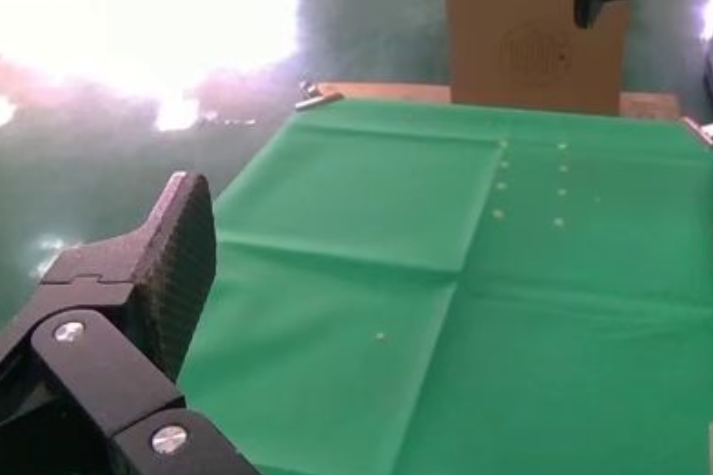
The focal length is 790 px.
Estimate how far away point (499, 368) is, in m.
0.721
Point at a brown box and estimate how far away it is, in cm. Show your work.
Pixel: (527, 62)
Endpoints: (449, 14), (626, 29)
Apparent size = sqrt((626 - 449)^2 + (29 - 14)^2) = 178 px
Real size ≈ 39.3 cm
Depth = focal length * real size / apparent size = 790 * 39.3 / 178 = 174.4 cm
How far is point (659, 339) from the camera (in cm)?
74.1
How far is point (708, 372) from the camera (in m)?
0.704
